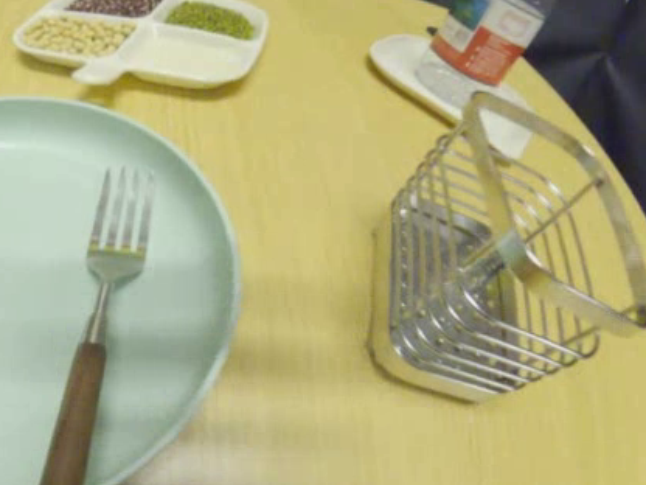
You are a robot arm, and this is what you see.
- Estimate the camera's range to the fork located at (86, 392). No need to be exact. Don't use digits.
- Fourteen centimetres.
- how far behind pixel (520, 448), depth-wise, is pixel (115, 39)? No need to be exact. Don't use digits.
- Eight centimetres.
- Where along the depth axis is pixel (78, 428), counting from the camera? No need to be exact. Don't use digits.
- Thirteen centimetres.
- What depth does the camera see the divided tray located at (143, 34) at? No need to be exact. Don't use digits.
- Thirty-one centimetres.
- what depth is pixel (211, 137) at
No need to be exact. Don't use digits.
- Twenty-seven centimetres.
